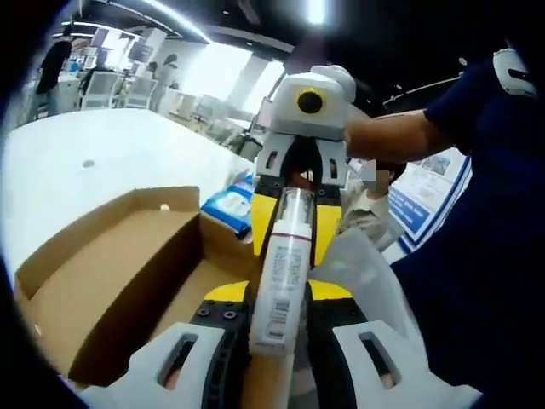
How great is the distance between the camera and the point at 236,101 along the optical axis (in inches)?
164.06

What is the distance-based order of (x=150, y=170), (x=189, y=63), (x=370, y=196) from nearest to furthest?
(x=150, y=170) → (x=370, y=196) → (x=189, y=63)

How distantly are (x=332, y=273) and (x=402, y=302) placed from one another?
0.548 ft

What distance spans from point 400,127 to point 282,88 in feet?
0.78

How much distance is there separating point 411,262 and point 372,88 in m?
4.11

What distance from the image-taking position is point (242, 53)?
3.56 meters

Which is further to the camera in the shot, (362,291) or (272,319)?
(362,291)

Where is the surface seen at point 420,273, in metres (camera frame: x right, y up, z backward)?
(0.236, -0.119, -0.213)

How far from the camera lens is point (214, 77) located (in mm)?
3753

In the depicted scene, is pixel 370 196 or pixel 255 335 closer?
pixel 255 335

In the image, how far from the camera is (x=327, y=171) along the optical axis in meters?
0.15

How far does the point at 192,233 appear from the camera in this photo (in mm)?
241

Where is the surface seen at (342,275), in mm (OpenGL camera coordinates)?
(128, -147, -326)

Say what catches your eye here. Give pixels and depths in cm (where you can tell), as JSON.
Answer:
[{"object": "blue packet", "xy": [228, 207], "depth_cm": 39.4}, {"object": "white table", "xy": [94, 170]}, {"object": "open cardboard shoe box", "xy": [111, 273]}, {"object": "white bottle", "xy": [278, 290], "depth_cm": 9.4}]

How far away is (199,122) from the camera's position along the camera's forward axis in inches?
144.17

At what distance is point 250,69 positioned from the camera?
3.84 metres

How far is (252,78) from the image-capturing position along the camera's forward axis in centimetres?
397.9

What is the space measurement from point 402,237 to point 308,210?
5.832 ft
